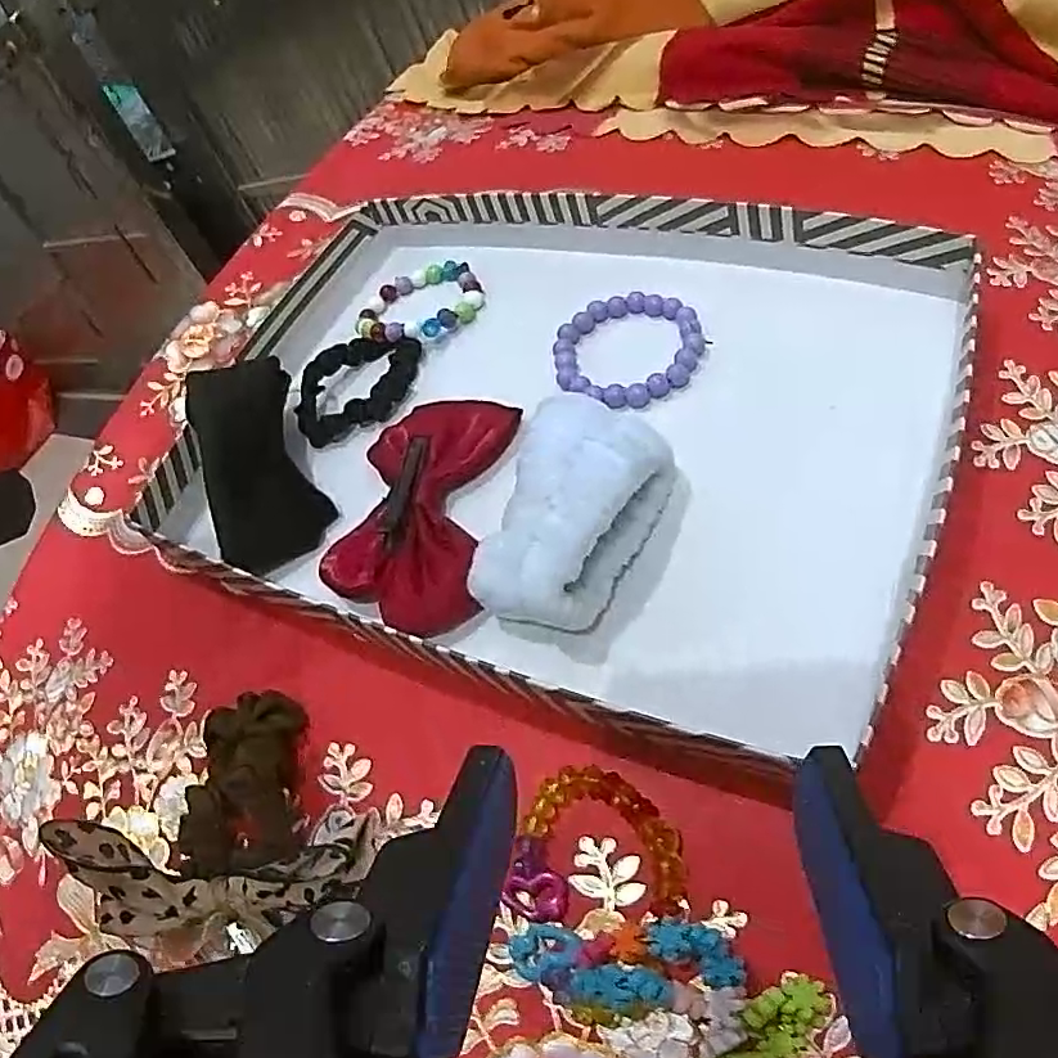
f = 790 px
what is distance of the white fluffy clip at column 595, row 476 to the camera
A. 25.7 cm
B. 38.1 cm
A
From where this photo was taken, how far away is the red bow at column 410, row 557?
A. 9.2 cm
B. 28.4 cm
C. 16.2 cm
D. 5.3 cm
B
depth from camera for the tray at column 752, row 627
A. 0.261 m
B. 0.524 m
A
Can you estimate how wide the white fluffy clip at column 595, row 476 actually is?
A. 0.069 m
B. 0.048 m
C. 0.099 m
B
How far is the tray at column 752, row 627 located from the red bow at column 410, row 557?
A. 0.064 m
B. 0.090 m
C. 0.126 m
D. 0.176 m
C
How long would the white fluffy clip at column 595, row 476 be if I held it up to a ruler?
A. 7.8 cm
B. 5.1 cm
A
